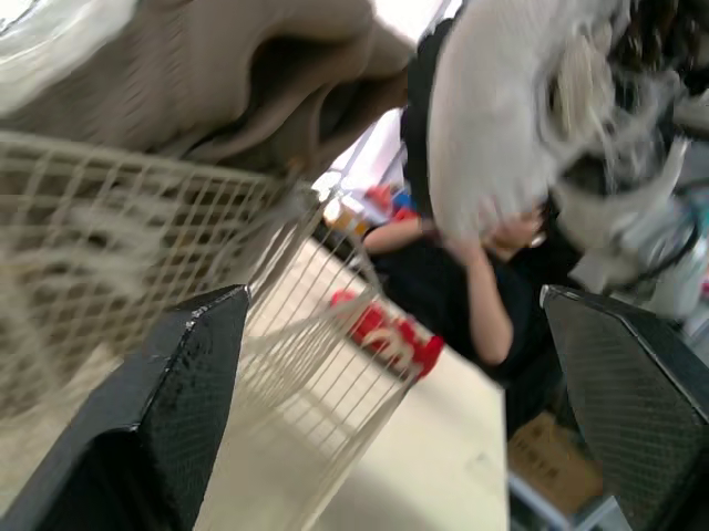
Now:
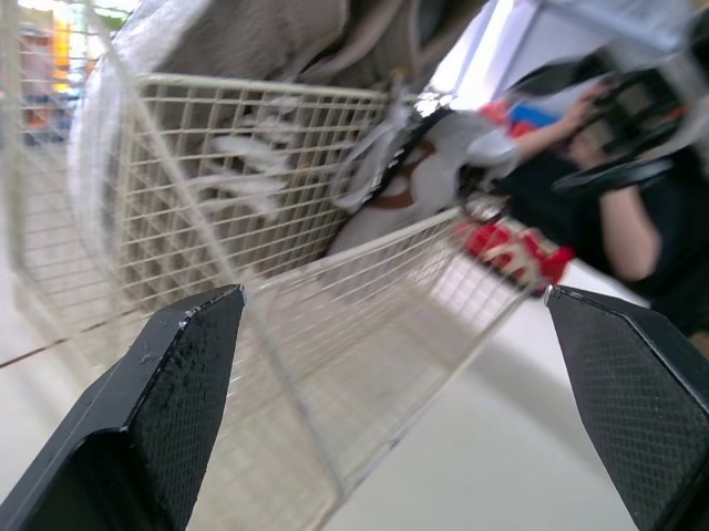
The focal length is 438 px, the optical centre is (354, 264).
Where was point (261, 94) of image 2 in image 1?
[140, 167]
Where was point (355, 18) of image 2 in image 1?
[254, 104]
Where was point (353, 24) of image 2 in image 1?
[252, 112]
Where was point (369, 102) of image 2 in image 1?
[263, 185]
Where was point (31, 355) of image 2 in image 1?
out of view
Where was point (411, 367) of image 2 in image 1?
[282, 474]
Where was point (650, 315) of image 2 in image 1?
on the gripper
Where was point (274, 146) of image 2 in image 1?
[148, 222]
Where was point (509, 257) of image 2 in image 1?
[383, 342]
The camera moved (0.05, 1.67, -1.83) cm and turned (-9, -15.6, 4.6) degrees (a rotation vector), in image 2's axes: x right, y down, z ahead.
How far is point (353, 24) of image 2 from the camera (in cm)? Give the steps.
Match in image 1: (252, 112)
Lens distortion: small
Corrected for the turn = (252, 112) rotated by (9, 15.6, -4.6) degrees = (355, 40)
Parallax in y = 40 - 24 = 16 px
Pixels from centre = 40 - 264 = -224 px
Depth = (focal length * move down - pixels from centre * move ahead) / parallax = (438 * 1.67 - (-224) * (-1.83)) / 16 = (731.46 - 409.92) / 16 = 321.54 / 16 = 20.1 cm
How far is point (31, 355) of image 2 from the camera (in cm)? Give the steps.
Match in image 1: out of view, so can't triangulate
Depth ~ 23.8 cm
